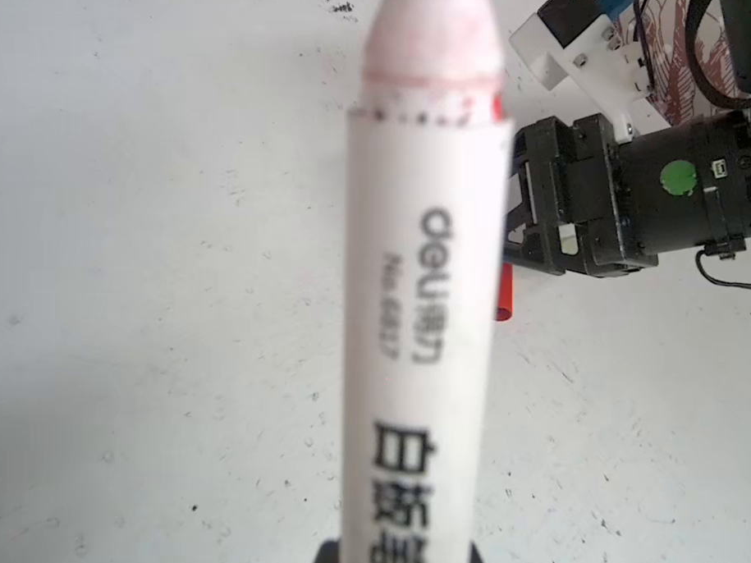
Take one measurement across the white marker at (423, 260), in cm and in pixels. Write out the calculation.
Physical size ≈ 1.5 cm
Endpoints: (345, 258), (502, 263)
Apparent size = √((502 − 345)² + (263 − 258)²) = 157 px
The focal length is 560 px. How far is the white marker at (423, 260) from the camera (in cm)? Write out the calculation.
Depth = focal length × physical size ÷ apparent size = 560 × 1.5 ÷ 157 = 5.4 cm
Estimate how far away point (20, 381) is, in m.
0.227
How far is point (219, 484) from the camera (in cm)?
23.7
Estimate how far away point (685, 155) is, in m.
0.254
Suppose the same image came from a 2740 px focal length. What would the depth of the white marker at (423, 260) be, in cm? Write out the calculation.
Depth = focal length × physical size ÷ apparent size = 2740 × 1.5 ÷ 157 = 26.2 cm
